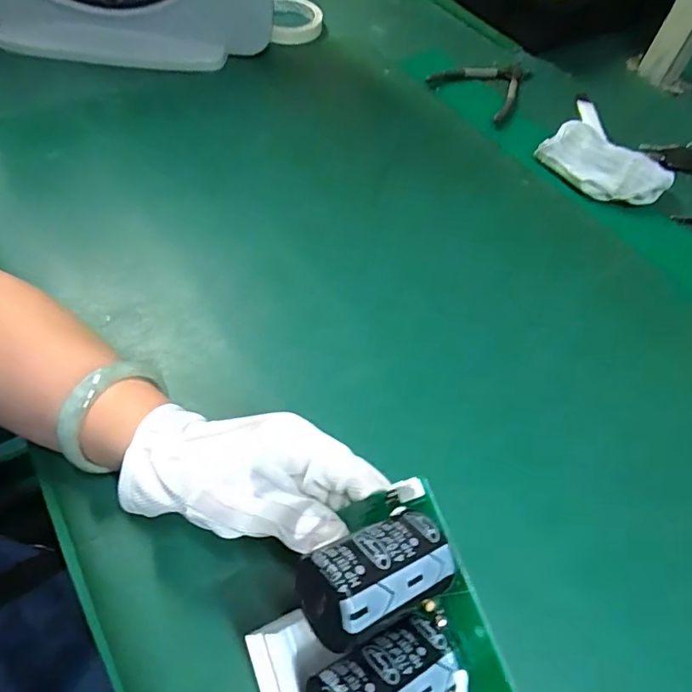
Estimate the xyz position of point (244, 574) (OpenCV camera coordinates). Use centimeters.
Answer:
(-6.0, 13.6, 29.8)

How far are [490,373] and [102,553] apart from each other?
0.322m

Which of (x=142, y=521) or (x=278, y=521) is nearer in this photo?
(x=278, y=521)

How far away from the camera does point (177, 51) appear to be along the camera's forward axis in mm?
572

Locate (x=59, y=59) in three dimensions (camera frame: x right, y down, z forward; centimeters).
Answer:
(-32.5, -32.6, 57.0)

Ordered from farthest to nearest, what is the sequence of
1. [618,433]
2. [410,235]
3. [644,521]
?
1. [410,235]
2. [618,433]
3. [644,521]

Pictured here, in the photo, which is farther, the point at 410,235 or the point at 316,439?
the point at 410,235

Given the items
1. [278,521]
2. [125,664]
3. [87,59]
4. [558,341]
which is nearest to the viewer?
[278,521]

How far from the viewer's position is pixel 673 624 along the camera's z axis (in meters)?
0.310

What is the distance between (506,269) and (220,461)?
0.348 m

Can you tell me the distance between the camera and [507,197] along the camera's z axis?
516mm

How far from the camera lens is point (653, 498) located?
355mm

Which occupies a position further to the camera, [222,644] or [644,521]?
[644,521]

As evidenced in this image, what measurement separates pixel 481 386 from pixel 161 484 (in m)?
0.280

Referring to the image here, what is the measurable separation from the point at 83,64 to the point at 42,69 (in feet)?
0.167

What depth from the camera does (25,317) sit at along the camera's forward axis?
31.0 centimetres

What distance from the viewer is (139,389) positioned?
0.970 feet

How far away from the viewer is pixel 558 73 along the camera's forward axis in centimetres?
66.3

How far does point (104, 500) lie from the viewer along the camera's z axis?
311 mm

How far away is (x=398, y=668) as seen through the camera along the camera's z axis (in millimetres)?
192

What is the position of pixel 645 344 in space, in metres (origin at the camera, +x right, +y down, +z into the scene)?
(0.263, -0.001, 0.441)

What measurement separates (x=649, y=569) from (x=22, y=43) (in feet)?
2.535

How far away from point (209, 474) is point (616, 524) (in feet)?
0.910
